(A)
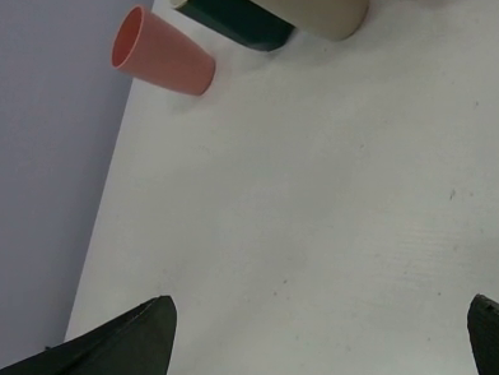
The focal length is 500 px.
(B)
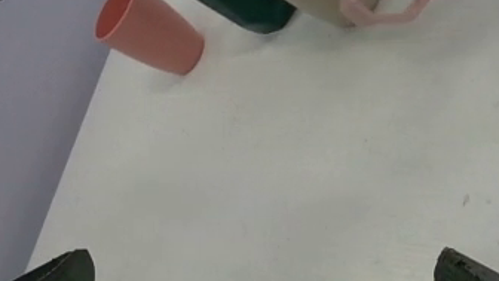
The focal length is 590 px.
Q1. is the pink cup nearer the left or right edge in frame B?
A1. left

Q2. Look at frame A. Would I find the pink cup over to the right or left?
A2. left

